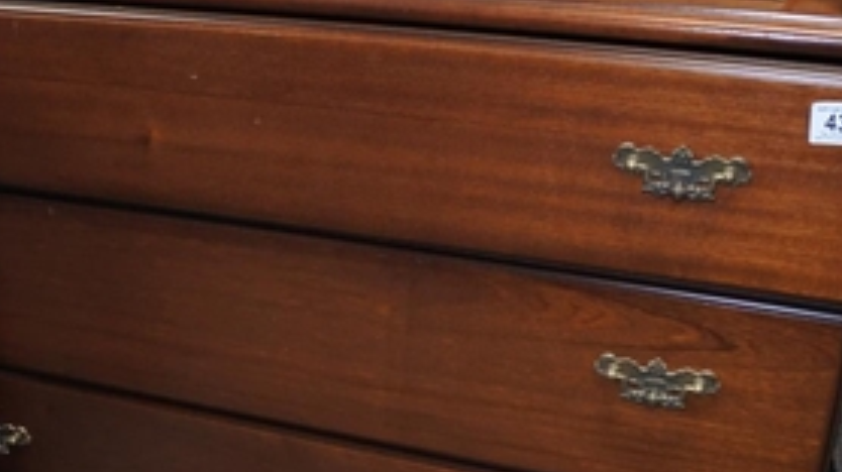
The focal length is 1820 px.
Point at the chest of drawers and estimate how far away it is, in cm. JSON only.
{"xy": [392, 310], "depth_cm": 146.6}
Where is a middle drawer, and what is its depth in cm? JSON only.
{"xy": [380, 343], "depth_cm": 148.7}
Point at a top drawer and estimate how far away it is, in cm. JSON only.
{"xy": [410, 134], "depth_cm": 138.1}
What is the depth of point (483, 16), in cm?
133.3
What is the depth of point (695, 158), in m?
1.312
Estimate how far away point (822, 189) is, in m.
1.290
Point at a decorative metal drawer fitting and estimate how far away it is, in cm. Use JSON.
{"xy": [679, 170], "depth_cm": 131.8}
